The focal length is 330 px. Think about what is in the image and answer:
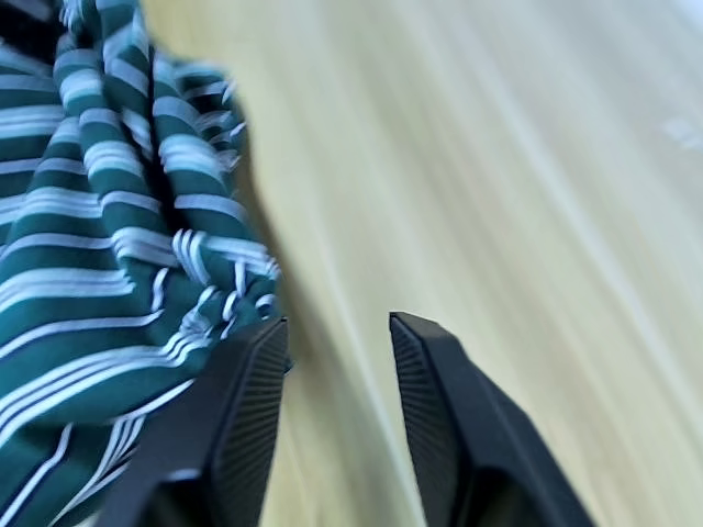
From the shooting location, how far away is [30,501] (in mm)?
110

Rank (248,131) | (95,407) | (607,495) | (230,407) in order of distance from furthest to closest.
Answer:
(248,131) > (607,495) > (95,407) > (230,407)

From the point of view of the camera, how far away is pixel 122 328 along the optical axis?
13.7cm

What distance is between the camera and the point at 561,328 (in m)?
0.190

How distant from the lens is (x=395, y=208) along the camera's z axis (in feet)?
0.713

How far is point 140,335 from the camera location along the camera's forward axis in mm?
139

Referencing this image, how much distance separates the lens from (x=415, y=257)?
207mm

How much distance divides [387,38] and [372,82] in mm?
54

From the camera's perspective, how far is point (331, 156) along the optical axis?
220 mm

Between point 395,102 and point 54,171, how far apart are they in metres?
0.210

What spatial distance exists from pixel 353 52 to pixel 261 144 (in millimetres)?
114

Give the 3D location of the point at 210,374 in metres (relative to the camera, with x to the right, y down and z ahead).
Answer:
(-0.028, 0.019, 0.067)

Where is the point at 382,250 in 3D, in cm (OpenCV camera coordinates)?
(2.0, -1.9, 20.5)

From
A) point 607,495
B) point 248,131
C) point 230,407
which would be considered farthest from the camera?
point 248,131

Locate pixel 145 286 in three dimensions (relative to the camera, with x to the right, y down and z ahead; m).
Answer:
(-0.089, 0.002, 0.145)

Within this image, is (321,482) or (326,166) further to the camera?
(326,166)

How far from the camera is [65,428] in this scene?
0.118 metres

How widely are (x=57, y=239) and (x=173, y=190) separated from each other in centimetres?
5.2

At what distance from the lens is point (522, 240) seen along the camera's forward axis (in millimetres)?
211

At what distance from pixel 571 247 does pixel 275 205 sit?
188 millimetres

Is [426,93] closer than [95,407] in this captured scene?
No

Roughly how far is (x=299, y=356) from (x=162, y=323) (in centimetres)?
6.8
